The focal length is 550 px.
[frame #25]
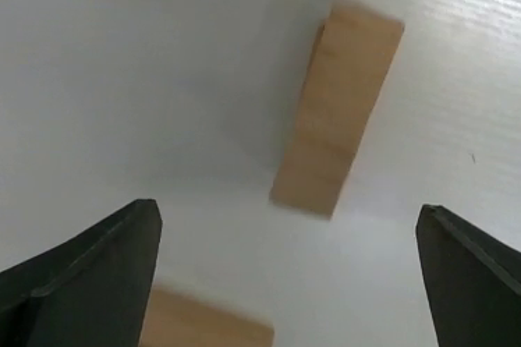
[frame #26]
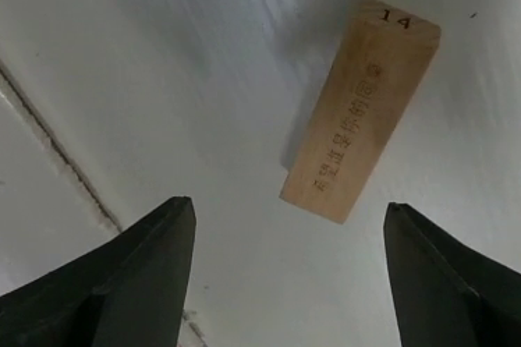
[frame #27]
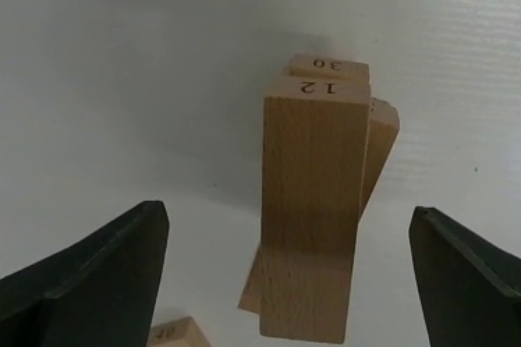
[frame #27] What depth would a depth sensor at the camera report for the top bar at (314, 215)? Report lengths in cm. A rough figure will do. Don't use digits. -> Fourteen centimetres.
